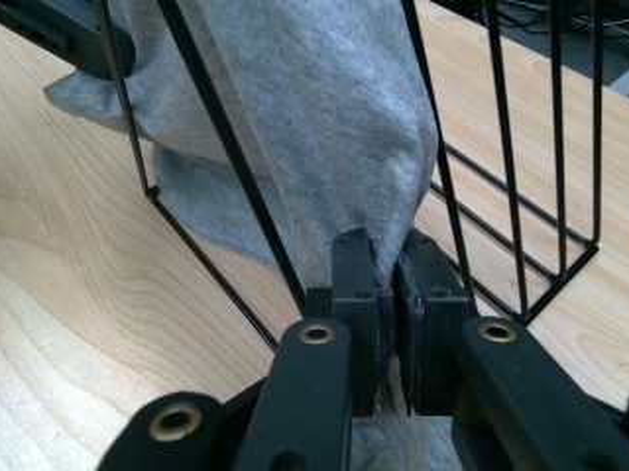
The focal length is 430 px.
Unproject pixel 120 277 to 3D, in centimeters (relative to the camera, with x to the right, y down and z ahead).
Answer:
(-9.7, 2.1, 22.3)

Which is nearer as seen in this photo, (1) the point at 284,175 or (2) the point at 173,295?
(1) the point at 284,175

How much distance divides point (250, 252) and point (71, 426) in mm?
106

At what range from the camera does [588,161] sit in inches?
9.95

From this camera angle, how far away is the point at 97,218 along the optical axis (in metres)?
0.244

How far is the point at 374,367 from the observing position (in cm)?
7.7

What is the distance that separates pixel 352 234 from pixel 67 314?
172 millimetres

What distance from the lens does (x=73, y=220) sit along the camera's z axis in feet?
0.802

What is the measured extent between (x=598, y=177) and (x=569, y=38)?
1567 millimetres

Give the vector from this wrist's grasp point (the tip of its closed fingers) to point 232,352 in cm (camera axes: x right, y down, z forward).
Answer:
(-5.3, 4.7, 8.6)

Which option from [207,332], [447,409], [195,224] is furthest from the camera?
[195,224]

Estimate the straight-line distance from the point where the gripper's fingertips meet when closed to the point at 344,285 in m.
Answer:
0.032

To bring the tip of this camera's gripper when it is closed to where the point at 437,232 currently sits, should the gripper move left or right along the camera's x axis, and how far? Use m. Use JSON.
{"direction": "right", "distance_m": 0.050}

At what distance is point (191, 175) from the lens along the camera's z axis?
24.9 centimetres

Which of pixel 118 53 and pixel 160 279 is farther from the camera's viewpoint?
pixel 160 279

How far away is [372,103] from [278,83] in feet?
0.070

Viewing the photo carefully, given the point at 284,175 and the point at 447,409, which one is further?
the point at 284,175

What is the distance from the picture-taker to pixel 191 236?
23.5cm

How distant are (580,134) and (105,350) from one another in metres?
0.301

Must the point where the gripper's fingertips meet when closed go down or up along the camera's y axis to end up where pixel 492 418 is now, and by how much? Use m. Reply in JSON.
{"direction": "down", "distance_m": 0.019}

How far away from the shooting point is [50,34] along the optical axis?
0.154m

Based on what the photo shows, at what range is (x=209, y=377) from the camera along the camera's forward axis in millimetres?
191

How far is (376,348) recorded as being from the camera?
77 mm

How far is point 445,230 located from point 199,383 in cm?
14.4

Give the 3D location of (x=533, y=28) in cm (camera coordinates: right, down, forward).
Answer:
(78.1, -74.0, 146.3)

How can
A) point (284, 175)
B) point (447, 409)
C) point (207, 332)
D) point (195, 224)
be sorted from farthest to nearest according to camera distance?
1. point (195, 224)
2. point (207, 332)
3. point (284, 175)
4. point (447, 409)

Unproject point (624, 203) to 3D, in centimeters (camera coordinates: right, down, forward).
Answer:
(17.9, -1.9, 23.4)
